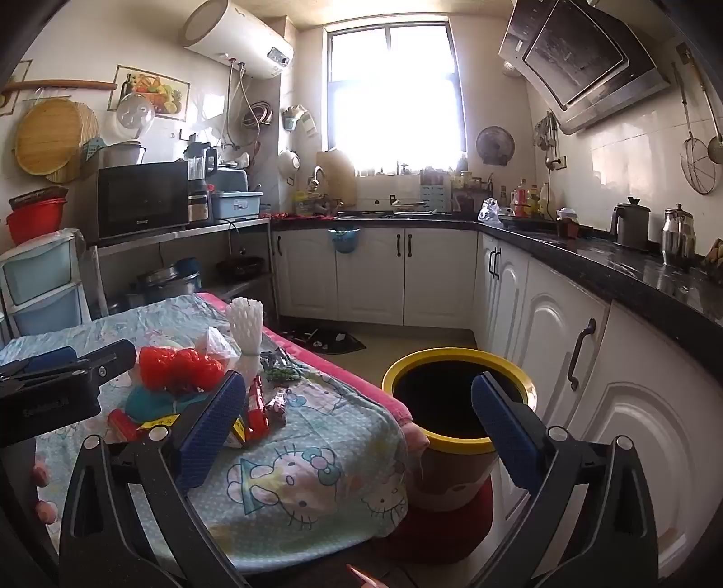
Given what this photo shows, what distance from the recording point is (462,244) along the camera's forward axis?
1.437 metres

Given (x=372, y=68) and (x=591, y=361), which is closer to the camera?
(x=591, y=361)

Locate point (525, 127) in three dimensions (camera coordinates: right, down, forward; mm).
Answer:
(1267, -1291, 1528)

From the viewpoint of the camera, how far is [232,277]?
5.037 feet

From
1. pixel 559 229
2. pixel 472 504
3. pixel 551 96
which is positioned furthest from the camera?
pixel 551 96

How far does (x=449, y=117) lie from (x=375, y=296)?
1543 millimetres

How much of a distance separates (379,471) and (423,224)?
1380 mm

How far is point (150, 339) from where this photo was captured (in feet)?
1.575

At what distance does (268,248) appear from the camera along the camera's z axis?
1.713 m

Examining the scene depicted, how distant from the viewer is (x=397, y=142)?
1928mm

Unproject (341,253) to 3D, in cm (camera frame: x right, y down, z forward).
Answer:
(-10.1, -26.0, 162.9)

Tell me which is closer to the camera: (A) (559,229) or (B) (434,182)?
(A) (559,229)

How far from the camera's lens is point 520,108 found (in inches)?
58.87

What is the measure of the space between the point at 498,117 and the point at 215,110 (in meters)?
2.060

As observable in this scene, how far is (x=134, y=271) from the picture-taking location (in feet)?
3.527

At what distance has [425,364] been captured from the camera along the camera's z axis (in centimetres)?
53.0

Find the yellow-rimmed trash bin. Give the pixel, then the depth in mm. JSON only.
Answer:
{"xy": [457, 398], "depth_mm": 542}

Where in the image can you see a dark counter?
(633,267)

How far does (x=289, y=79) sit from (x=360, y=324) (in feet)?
6.739
